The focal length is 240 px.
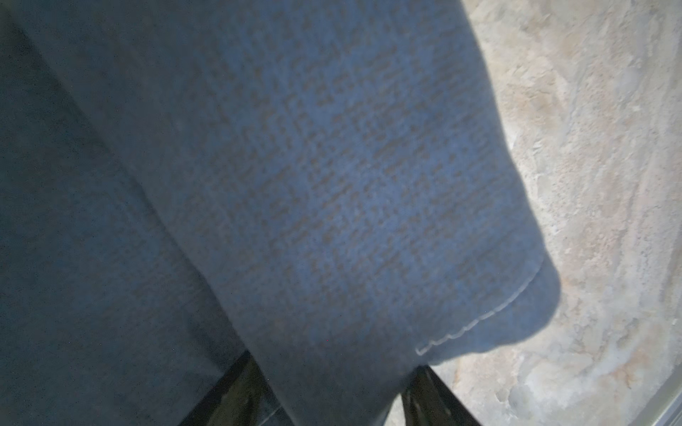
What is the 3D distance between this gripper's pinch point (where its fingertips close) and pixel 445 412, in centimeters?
4.4

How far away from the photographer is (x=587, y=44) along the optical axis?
4.62 inches

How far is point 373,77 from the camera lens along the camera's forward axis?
57mm

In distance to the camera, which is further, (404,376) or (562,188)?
(562,188)

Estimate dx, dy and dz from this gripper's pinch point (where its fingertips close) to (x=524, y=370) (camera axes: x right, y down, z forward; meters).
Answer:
(0.104, 0.028, 0.035)

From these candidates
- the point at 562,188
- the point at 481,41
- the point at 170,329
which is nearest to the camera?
the point at 170,329

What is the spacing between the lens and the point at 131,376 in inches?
3.16

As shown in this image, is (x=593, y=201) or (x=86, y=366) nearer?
(x=86, y=366)

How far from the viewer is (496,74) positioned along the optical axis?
0.106 meters

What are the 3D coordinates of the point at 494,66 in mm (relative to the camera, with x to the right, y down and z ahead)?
(71, -63, 106)

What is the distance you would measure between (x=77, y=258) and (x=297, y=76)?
0.084 meters

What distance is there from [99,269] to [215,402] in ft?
0.173

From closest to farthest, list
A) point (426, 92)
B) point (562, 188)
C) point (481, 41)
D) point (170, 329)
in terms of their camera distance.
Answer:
point (426, 92)
point (170, 329)
point (481, 41)
point (562, 188)

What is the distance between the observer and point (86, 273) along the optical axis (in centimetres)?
7.3

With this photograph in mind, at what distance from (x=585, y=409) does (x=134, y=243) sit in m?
0.254

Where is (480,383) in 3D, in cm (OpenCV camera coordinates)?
(7.5, 8.0, 12.3)

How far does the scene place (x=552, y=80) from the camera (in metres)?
0.115

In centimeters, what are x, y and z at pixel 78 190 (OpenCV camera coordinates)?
(-7.8, -0.8, 7.2)

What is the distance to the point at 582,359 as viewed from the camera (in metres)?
0.142

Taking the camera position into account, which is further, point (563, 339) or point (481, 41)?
point (563, 339)

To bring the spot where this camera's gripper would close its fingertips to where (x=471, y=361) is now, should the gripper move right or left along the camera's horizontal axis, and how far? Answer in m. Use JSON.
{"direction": "right", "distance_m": 0.068}

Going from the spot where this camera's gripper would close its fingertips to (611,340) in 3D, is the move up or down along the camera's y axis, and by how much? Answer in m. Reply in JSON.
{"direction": "down", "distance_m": 0.021}

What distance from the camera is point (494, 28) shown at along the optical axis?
103 millimetres

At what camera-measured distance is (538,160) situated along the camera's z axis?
0.118m

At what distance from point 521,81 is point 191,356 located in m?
0.175

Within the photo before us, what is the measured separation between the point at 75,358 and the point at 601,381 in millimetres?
267

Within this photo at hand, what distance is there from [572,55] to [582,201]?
2.71 inches
